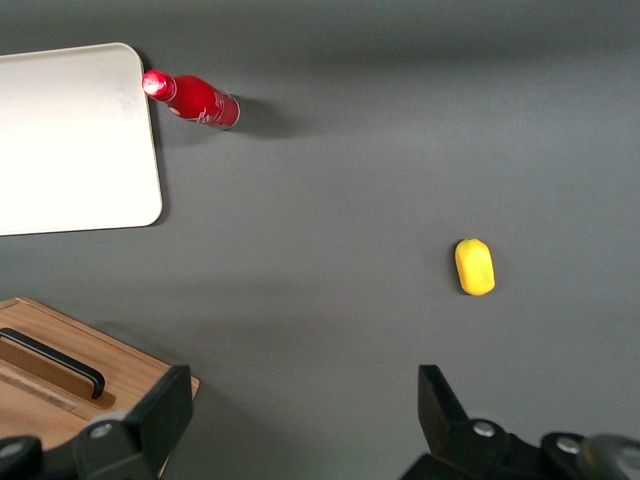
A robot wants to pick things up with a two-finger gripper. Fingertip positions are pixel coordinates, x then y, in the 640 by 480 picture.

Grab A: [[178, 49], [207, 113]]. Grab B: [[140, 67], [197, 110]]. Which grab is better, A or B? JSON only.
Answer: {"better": "B", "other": "misses"}

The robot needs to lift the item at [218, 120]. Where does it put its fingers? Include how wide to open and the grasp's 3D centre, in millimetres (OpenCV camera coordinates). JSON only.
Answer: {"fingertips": [[148, 61], [178, 124]], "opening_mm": 73, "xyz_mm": [-176, -160, 418]}

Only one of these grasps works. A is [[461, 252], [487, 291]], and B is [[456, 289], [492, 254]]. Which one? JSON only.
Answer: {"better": "B", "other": "finger_hits_object"}

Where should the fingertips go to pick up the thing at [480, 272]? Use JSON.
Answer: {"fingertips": [[445, 274], [498, 256]]}

